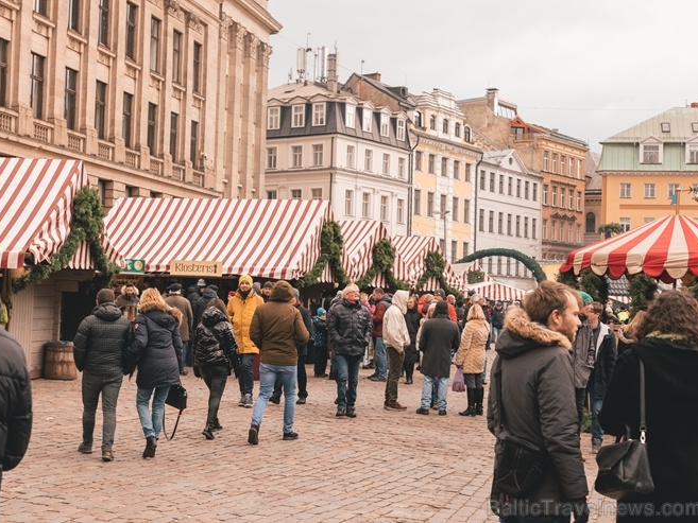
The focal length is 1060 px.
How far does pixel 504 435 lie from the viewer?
5.18 meters

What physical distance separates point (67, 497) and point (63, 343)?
38.0 ft

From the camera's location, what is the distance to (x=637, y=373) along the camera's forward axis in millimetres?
5065

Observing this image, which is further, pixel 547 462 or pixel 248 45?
pixel 248 45

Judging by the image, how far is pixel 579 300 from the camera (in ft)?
18.1

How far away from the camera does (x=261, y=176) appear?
51160 mm

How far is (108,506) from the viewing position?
832cm

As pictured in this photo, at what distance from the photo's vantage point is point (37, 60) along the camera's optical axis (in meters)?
33.1

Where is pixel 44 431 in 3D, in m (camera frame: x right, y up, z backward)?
(-3.60, -2.01, -12.52)

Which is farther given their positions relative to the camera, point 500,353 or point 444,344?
point 444,344

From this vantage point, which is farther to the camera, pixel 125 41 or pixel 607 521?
pixel 125 41

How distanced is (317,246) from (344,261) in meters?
1.78

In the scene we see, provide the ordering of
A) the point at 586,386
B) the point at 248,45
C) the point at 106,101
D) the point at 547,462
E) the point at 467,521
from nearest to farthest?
the point at 547,462 < the point at 467,521 < the point at 586,386 < the point at 106,101 < the point at 248,45

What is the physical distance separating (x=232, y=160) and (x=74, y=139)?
45.0ft

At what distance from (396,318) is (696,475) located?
40.8ft

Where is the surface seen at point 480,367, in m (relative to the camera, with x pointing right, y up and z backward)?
(2.01, -1.62, -16.30)

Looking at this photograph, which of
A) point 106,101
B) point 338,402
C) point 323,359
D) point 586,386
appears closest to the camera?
point 586,386

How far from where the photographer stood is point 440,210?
7498 cm

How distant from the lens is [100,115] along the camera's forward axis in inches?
1466

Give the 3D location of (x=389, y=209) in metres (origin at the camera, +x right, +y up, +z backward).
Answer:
(2.65, 3.41, -69.80)

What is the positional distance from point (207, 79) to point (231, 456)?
116 ft

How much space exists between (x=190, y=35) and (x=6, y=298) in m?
27.4

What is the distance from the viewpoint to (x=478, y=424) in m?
15.5
